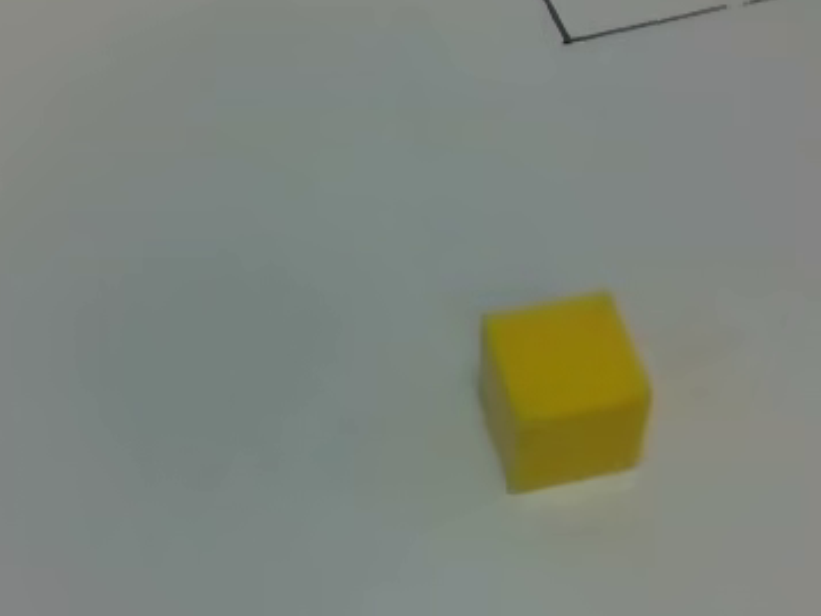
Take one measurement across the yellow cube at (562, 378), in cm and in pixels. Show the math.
Real size ≈ 5.1 cm
Opposite edges: (547, 301), (583, 480)
Size in pixels = sqrt((583 - 547)^2 + (480 - 301)^2) = 183 px
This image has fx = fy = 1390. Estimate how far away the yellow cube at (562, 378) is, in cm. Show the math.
Distance = focal length * real size / size in pixels = 1390 * 5.1 / 183 = 38.7 cm
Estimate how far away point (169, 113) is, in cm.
50.4
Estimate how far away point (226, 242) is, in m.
0.461
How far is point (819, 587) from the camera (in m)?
0.377
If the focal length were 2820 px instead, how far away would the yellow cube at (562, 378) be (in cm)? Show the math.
Distance = focal length * real size / size in pixels = 2820 * 5.1 / 183 = 78.6 cm
